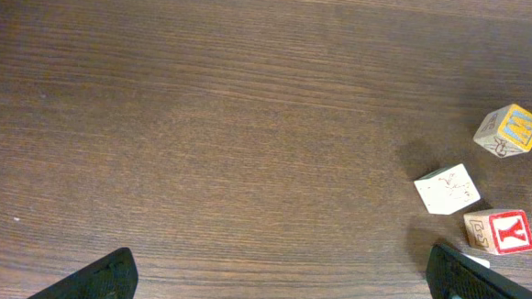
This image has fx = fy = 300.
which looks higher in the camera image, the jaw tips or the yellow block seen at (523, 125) the yellow block seen at (523, 125)
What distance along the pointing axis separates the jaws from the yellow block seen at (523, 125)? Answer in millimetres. 156
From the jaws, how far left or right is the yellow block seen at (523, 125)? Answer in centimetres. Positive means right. 19
